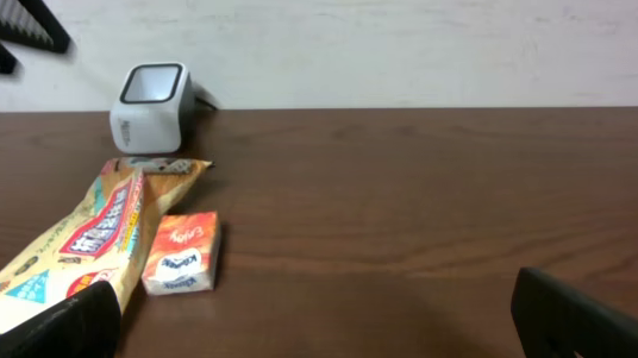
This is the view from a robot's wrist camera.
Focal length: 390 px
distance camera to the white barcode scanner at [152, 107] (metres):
0.48
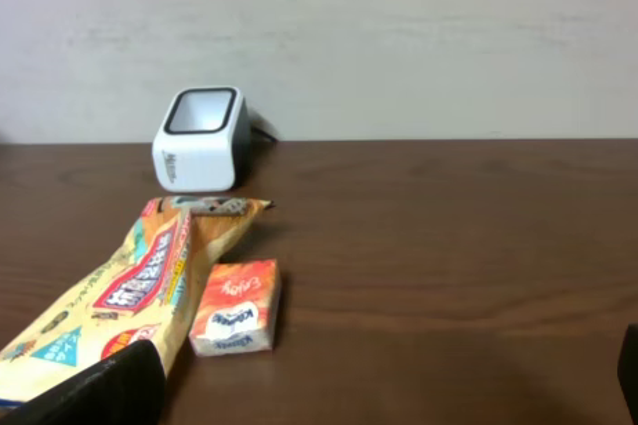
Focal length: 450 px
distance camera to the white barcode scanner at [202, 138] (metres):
0.48
